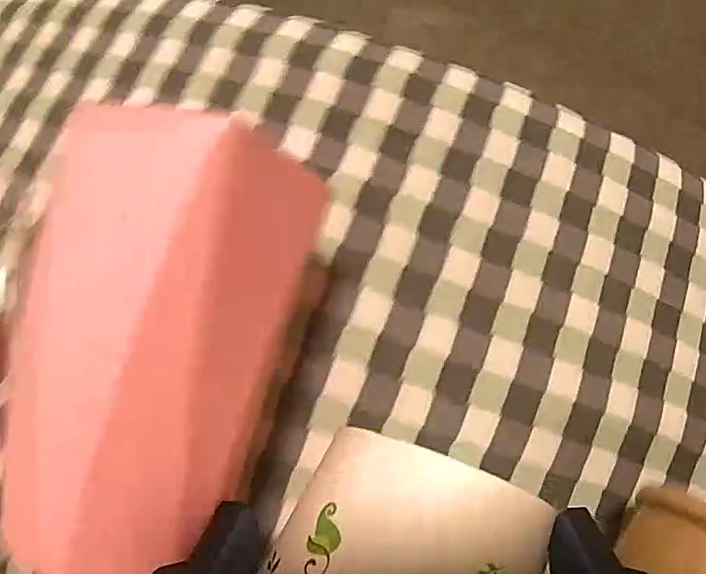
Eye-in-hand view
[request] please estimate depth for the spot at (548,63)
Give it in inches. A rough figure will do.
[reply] From the viewpoint of this photo, the spot at (548,63) is 32 in away.
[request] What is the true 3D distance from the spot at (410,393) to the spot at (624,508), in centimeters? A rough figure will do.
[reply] From the spot at (410,393) to the spot at (624,508) it is 7 cm.
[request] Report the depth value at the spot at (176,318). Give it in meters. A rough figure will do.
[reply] The distance between the lens and the spot at (176,318) is 0.09 m.
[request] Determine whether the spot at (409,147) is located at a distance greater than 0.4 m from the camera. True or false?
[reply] false
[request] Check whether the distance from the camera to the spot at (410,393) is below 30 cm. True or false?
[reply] true
